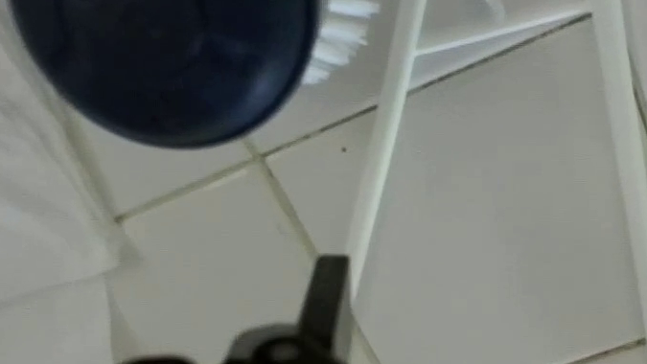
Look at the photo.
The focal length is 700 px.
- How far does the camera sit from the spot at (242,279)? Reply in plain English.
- In this image, the depth of the spot at (242,279) is roughly 238 millimeters.
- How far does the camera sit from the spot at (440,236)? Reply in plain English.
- In this image, the depth of the spot at (440,236) is roughly 222 millimeters.
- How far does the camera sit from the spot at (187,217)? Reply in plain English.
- In this image, the depth of the spot at (187,217) is roughly 232 millimeters.
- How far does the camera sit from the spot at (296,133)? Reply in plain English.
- In this image, the depth of the spot at (296,133) is roughly 216 millimeters.
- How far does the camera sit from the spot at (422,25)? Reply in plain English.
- In this image, the depth of the spot at (422,25) is roughly 198 millimeters.
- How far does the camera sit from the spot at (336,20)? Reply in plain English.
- In this image, the depth of the spot at (336,20) is roughly 201 millimeters.
